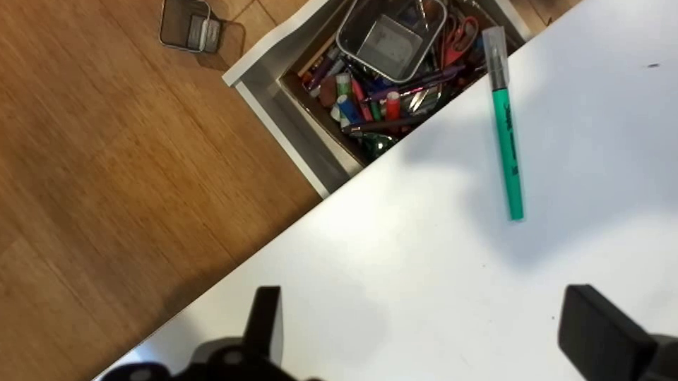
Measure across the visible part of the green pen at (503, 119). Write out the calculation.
Real span ~ 13.4 cm
Endpoints: (492, 27), (516, 219)
Span in pixels = sqrt((516 - 492)**2 + (219 - 27)**2) = 193 px
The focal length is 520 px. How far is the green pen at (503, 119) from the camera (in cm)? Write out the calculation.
Depth = focal length * real span / span in pixels = 520 * 13.4 / 193 = 36.1 cm
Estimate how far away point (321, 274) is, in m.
0.423
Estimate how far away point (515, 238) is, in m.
0.388
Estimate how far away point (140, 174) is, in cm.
120.6
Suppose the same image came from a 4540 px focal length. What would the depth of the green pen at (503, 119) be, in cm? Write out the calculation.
Depth = focal length * real span / span in pixels = 4540 * 13.4 / 193 = 315.2 cm
